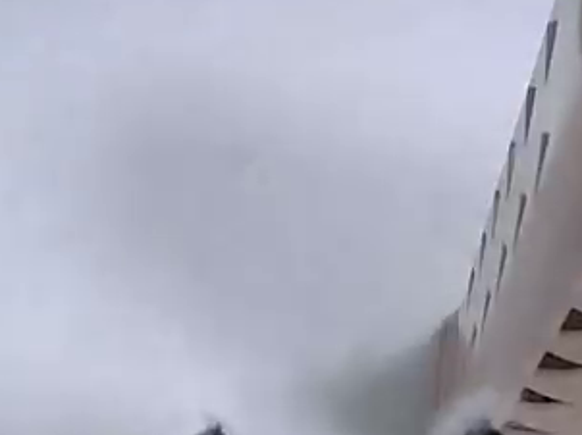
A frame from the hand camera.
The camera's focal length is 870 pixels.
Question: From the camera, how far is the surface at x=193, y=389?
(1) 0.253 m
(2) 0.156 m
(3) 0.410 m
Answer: (1) 0.253 m

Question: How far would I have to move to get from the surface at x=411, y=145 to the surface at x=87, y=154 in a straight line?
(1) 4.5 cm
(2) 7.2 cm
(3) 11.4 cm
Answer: (3) 11.4 cm

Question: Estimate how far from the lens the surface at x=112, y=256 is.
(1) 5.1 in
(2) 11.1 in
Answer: (2) 11.1 in

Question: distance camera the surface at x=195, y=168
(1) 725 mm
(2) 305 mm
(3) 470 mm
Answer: (2) 305 mm

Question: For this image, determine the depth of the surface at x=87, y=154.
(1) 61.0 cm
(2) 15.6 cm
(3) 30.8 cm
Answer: (3) 30.8 cm

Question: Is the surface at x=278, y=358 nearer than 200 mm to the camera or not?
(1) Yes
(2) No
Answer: (2) No

